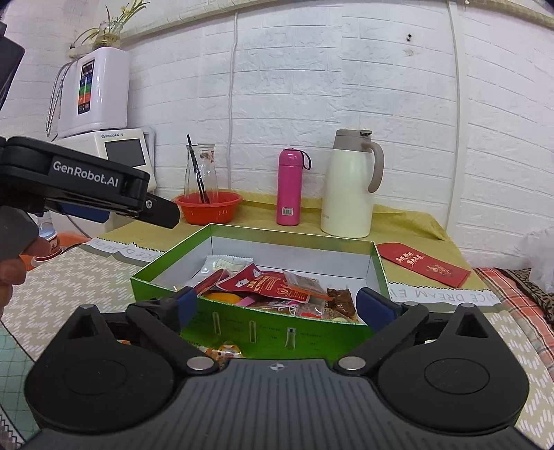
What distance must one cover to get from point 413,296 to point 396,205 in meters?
0.39

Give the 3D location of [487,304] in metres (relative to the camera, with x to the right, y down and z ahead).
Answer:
(0.343, 0.129, 0.307)

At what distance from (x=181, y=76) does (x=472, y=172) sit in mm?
952

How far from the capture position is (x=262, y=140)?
0.71 metres

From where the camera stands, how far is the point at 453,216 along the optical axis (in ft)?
2.07

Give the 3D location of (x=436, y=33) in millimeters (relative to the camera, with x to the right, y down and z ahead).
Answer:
(461, -562, 487)

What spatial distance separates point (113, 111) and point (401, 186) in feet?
2.96

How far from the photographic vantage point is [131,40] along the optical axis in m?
0.69

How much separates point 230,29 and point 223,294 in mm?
775

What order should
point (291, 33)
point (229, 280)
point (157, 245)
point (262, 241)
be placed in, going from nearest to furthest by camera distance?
point (229, 280)
point (262, 241)
point (157, 245)
point (291, 33)

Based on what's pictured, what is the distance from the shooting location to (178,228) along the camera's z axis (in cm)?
61.8

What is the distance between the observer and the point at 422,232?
24.84 inches

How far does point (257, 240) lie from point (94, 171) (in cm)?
34.8

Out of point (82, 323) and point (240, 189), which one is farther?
point (240, 189)

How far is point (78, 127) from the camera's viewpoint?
60.4 centimetres

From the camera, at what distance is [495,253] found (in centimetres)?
61.9

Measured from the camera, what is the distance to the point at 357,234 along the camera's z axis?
1.999 ft

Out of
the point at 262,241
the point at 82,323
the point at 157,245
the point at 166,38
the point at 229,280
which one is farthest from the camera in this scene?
the point at 166,38

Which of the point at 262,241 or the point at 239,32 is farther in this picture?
the point at 239,32

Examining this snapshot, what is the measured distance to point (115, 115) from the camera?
0.65m

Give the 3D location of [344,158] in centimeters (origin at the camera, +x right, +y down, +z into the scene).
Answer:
(15.3, -15.8, 57.5)

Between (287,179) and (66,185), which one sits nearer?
(66,185)

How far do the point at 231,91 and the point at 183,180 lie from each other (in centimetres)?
32.7
